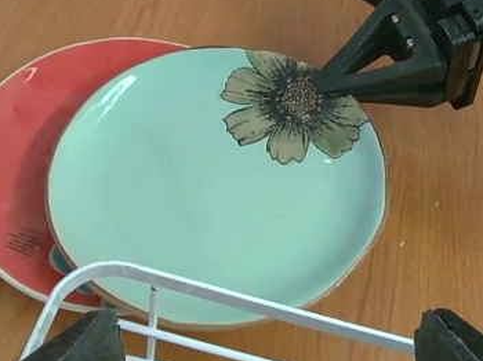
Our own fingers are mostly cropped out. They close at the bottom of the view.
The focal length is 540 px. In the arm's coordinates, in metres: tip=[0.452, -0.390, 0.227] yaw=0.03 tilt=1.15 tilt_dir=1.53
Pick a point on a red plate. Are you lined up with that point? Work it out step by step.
Red plate: at (2, 159)
Spot straight below the gripper: below the image
Error right in the image ≈ -0.137 m
Error up in the image ≈ 0.175 m
Image right, in the arm's axes = (cos(yaw), sin(yaw)) = (cos(0.03), sin(0.03)) = (1.000, 0.030)
Image up, in the arm's axes = (-sin(yaw), cos(yaw)) = (-0.030, 1.000)
Move = error right · image right + error up · image up = -0.137 · (1.000, 0.030) + 0.175 · (-0.030, 1.000) = (-0.142, 0.171) m
Goal = tip + move = (0.452, -0.390) + (-0.142, 0.171) = (0.310, -0.219) m
Distance to move = √((-0.142)² + 0.171²) = 0.222 m
Lined up (within 0.02 m)? 0.222 ≥ 0.02, so no
